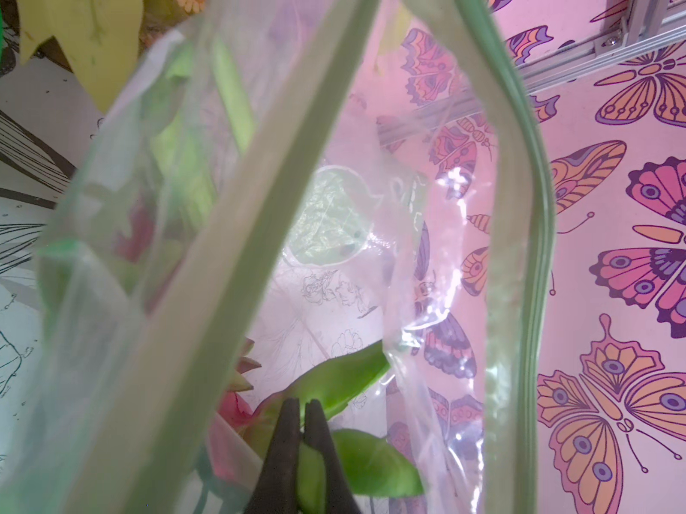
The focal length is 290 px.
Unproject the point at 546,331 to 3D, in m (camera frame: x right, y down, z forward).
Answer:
(0.320, 0.111, 0.514)

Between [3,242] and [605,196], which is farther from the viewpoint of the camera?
[605,196]

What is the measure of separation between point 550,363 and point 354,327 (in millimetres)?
306

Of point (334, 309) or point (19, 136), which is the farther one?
point (334, 309)

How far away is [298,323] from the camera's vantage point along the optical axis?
1.301 feet

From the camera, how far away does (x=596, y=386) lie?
47.5cm

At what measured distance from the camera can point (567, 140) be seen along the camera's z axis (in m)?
0.530

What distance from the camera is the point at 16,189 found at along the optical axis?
16.6 centimetres

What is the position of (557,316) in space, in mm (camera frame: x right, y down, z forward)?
(331, 88, 508)

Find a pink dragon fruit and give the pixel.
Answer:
(232, 411)

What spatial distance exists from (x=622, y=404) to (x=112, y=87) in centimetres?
63.8

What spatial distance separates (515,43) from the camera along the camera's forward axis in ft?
1.635

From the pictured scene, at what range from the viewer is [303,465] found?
0.228 feet

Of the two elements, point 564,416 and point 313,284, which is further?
point 564,416

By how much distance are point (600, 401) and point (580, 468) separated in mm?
95

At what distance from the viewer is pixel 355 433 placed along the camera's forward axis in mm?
101

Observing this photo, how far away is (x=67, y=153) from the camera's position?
19.2cm

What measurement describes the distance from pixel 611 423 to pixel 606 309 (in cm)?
14.8
